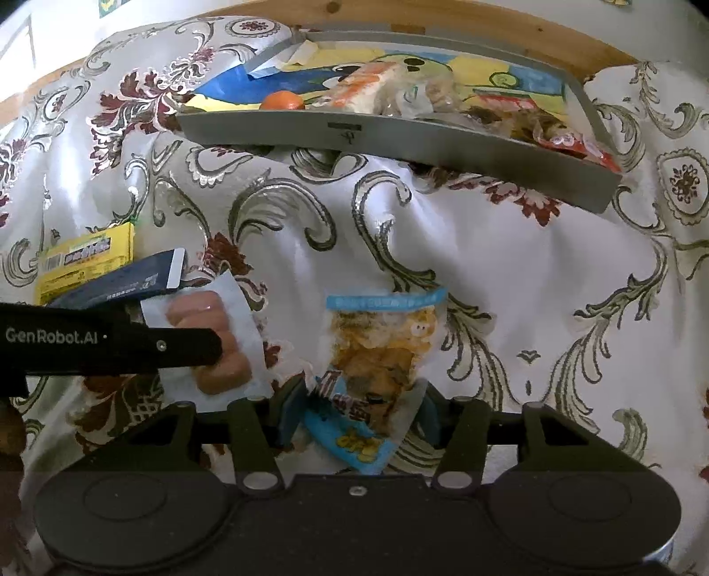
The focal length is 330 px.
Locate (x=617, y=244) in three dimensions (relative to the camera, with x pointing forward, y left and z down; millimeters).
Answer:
(144, -148, -35)

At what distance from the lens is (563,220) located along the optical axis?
5.81 inches

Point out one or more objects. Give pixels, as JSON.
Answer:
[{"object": "blue-topped snack bag", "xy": [380, 349]}]

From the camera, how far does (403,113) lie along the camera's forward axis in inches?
8.00

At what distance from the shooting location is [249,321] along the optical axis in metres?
0.182

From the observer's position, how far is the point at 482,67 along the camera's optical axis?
0.956ft

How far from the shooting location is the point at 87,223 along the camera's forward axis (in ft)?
0.714

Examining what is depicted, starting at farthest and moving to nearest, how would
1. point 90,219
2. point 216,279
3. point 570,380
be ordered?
1. point 90,219
2. point 216,279
3. point 570,380

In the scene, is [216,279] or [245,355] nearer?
[245,355]

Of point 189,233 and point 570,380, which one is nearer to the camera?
point 570,380

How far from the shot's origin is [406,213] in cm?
15.8

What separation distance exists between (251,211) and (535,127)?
0.588 ft

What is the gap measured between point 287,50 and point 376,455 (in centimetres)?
44.3

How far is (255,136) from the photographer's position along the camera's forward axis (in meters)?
0.218

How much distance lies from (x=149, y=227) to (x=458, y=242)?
22.2 centimetres

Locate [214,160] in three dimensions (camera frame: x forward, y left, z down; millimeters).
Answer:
(172, 86, -87)

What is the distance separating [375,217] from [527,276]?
8.6 centimetres

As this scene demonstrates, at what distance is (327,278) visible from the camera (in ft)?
0.613
